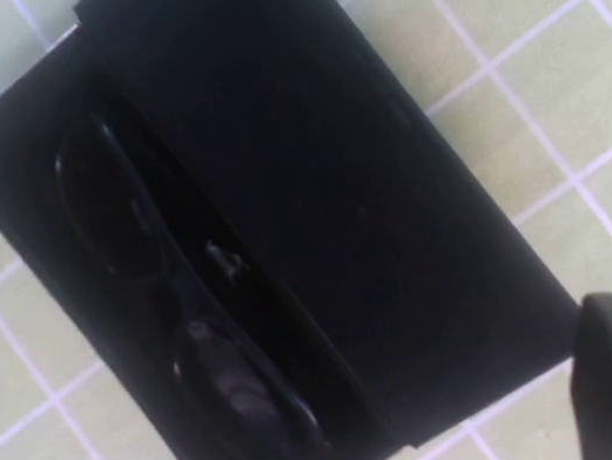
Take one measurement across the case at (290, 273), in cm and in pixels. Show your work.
Actual span ≈ 16.8 cm
Edge pixels: (77, 4), (424, 443)
Span in the image = √((424 − 77)² + (443 − 4)²) = 560 px
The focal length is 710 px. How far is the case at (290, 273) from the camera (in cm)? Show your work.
Distance = focal length × actual span / span in the image = 710 × 16.8 / 560 = 21.3 cm
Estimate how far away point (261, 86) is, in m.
0.202
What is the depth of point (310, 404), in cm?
22.0
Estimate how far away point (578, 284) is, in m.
0.245
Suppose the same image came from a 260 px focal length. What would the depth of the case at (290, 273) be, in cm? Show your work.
Distance = focal length × actual span / span in the image = 260 × 16.8 / 560 = 7.8 cm
